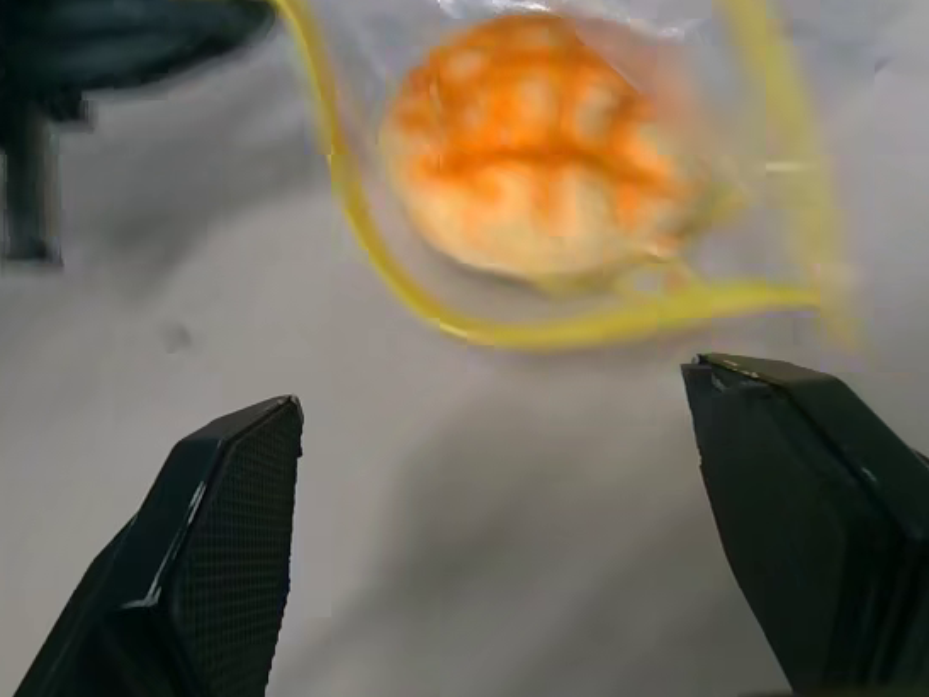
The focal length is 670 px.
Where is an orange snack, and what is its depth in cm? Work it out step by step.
Location: (535, 167)
Opposite edges: (390, 177), (663, 121)
Size in pixels = sqrt((663 - 390)^2 + (177 - 121)^2) = 279 px
Actual size: about 6.9 cm
Depth = focal length * actual size / size in pixels = 670 * 6.9 / 279 = 16.6 cm
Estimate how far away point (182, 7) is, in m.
0.160
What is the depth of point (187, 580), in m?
0.062
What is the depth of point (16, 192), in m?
0.177
